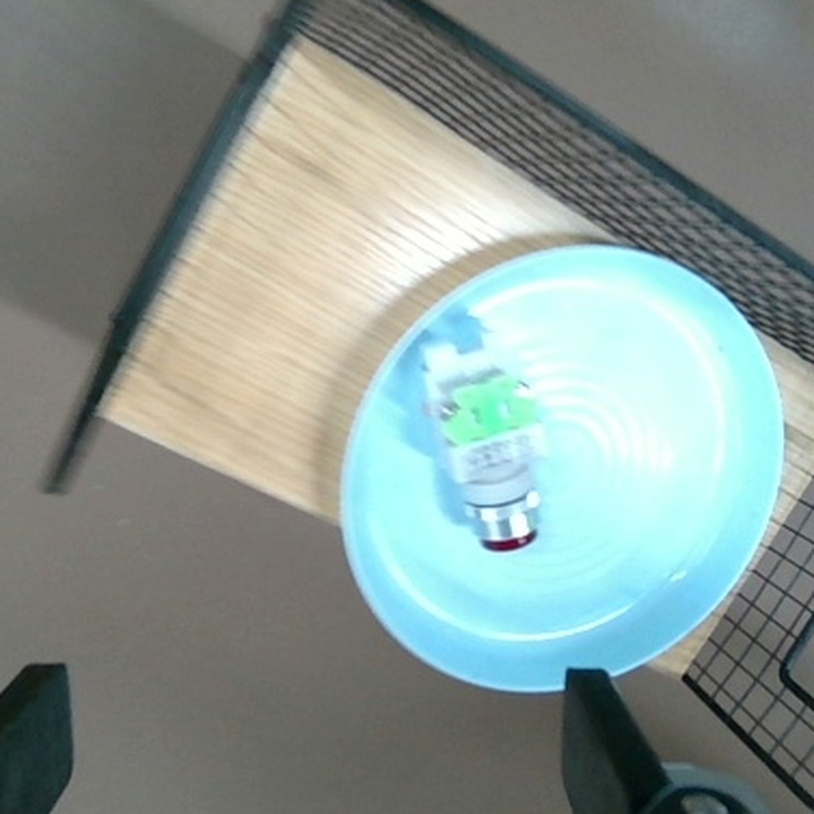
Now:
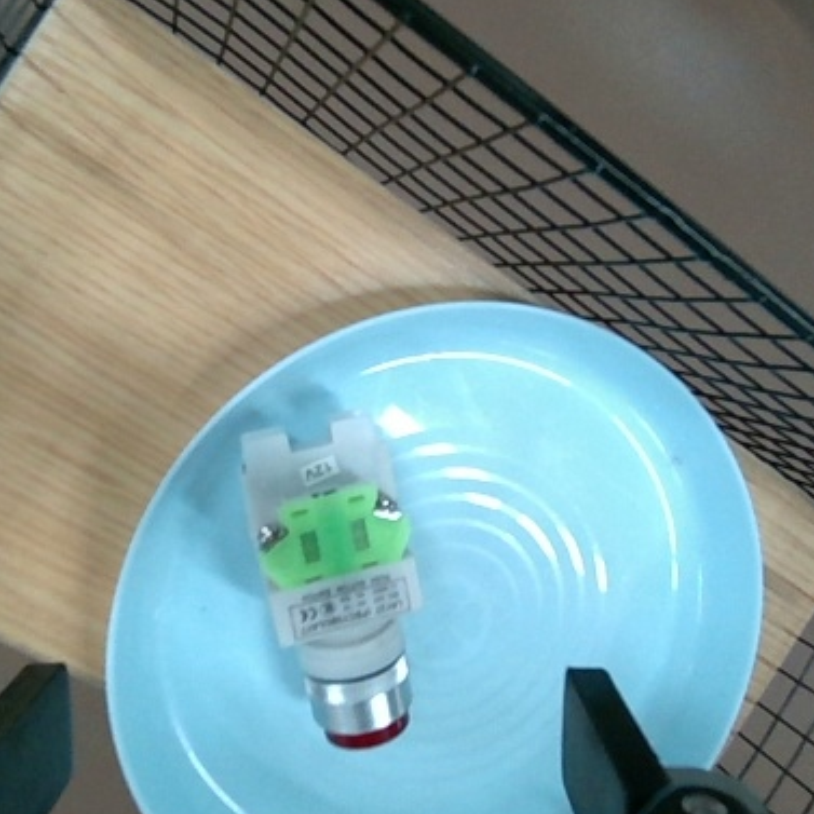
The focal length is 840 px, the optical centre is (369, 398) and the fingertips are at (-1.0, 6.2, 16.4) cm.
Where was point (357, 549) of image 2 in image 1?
[504, 418]
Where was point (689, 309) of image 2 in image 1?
[726, 252]
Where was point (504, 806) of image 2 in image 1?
[596, 600]
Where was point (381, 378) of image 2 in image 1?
[512, 304]
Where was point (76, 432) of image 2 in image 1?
[308, 350]
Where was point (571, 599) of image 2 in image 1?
[646, 450]
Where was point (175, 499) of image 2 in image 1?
[377, 394]
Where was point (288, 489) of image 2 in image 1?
[457, 380]
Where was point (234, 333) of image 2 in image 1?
[410, 277]
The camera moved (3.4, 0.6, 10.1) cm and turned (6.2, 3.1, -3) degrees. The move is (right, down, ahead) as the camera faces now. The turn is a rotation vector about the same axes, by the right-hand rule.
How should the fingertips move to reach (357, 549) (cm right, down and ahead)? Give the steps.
Match in image 1: (504, 418)
Lens distortion: small
Corrected for the turn = (504, 418) rotated by (-6.2, -3.1, 3) degrees = (455, 515)
Disparity in x = 455 − 357 = 98 px
Pixels from centre = 455 − 369 = 86 px
Depth = (focal length × move right − pixels from centre × move ahead) / disparity = (840 × 3.4 − 86 × 10.1) / 98 = (2856 − 868.6) / 98 = 1987.4 / 98 = 20.3 cm
Right of the camera = (x − centre x) × depth / focal length = (357 − 369) × 20.3 / 840 = -0.3 cm
Down from the camera = (y − centre y) × depth / focal length = (549 − 398) × 20.3 / 840 = 3.6 cm
Offset = (right, down, depth) − fingertips = (-0.3, 3.6, 20.3) − (-1.0, 6.2, 16.4) = (0.7, -2.6, 3.9) cm
Is that point where the fingertips would close? no
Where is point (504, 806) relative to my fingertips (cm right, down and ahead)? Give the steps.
Match in image 1: (596, 600)
Lens distortion: small
Corrected for the turn = (596, 600) rotated by (-6.2, -3.1, 3) degrees = (541, 707)
Disparity in y = 707 − 806 = -99 px
Pixels from centre = 707 − 398 = 309 px
Depth = (focal length × move down − pixels from centre × move ahead) / disparity = (840 × 0.6 − 309 × 10.1) / (-99) = (504 − 3120.9) / (-99) = -2616.9 / (-99) = 26.4 cm
Right of the camera = (x − centre x) × depth / focal length = (504 − 369) × 26.4 / 840 = 4.2 cm
Down from the camera = (y − centre y) × depth / focal length = (806 − 398) × 26.4 / 840 = 12.8 cm
Offset = (right, down, depth) − fingertips = (4.2, 12.8, 26.4) − (-1.0, 6.2, 16.4) = (5.2, 6.6, 10.0) cm
Is that point where the fingertips would close? no
